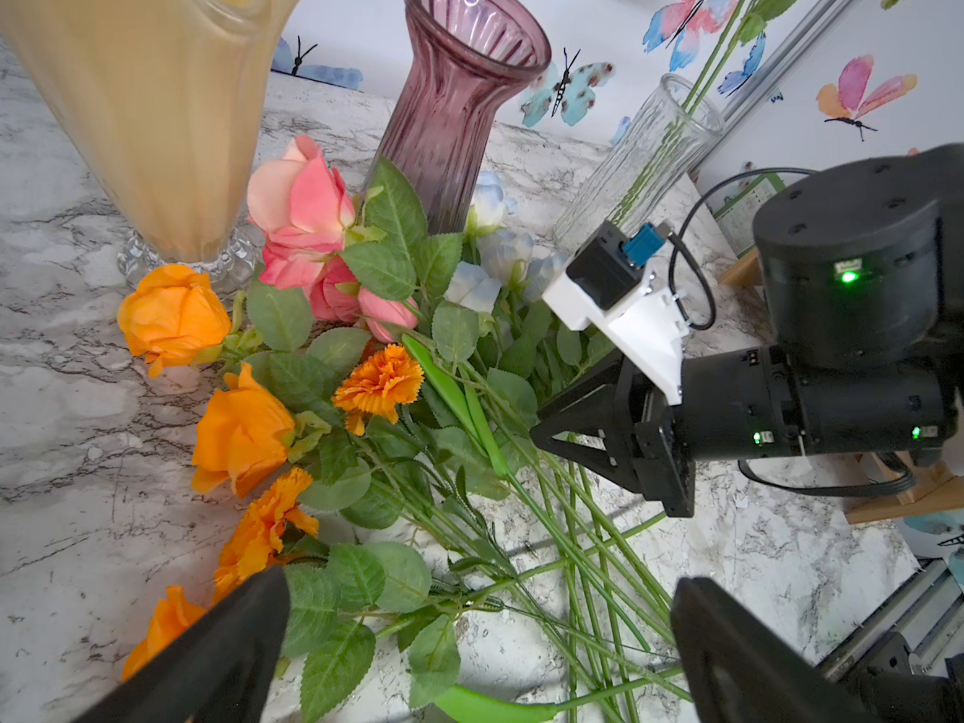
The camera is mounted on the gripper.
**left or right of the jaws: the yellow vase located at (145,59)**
left

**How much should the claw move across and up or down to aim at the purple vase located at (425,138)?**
1.5 inches left; 3.3 inches up

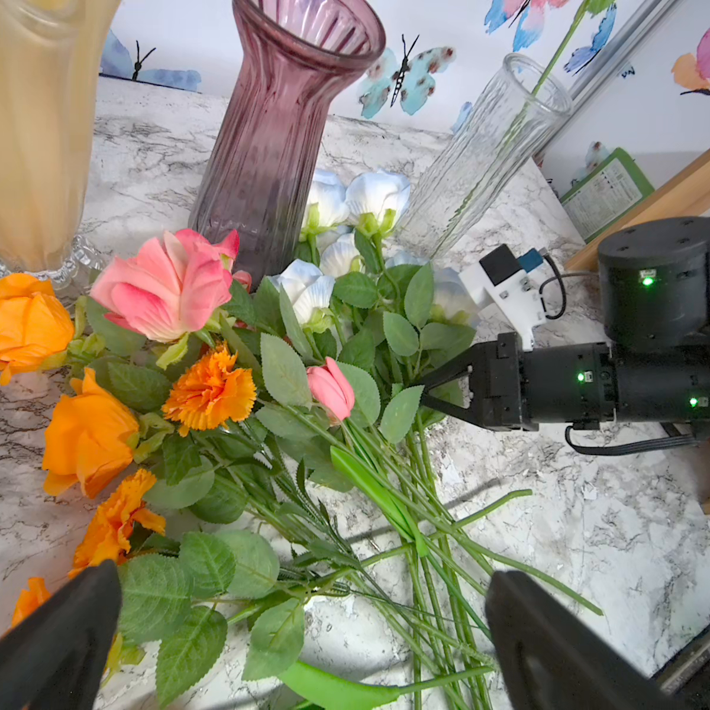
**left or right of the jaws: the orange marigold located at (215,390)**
left

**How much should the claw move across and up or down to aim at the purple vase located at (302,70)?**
0.0 inches right; 4.9 inches up

